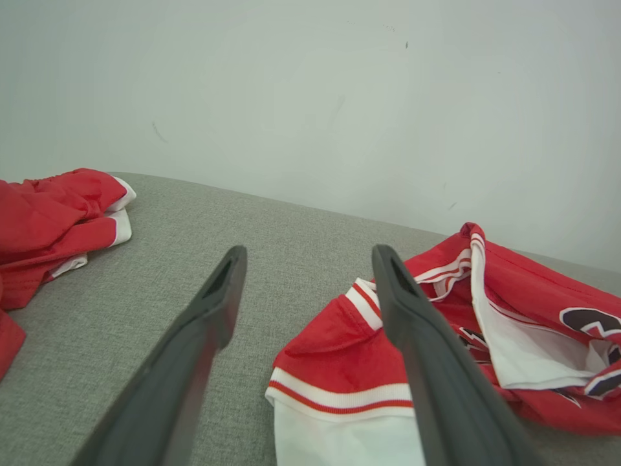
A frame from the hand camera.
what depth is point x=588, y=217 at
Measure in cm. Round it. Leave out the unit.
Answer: 60
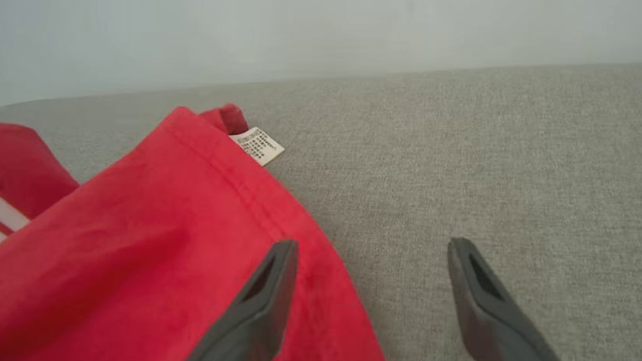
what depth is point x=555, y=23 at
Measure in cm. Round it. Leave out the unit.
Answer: 35
